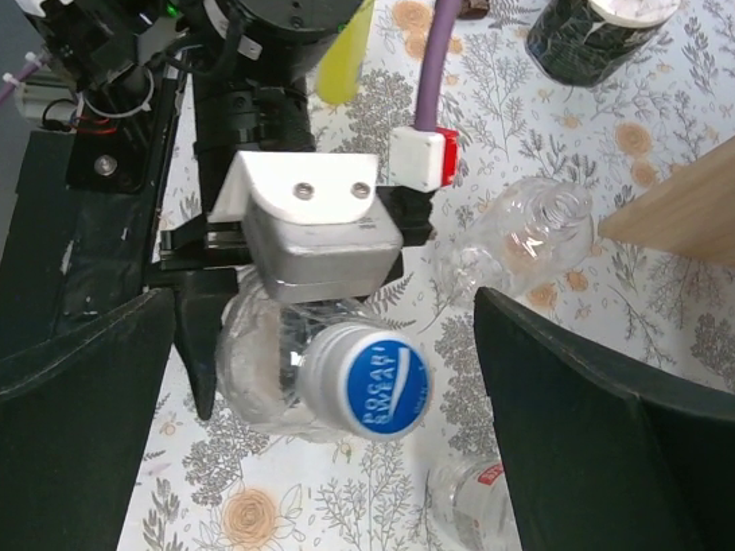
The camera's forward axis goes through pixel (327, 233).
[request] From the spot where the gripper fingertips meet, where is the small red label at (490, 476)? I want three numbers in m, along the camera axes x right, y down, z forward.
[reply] (0.105, 0.135, 0.184)
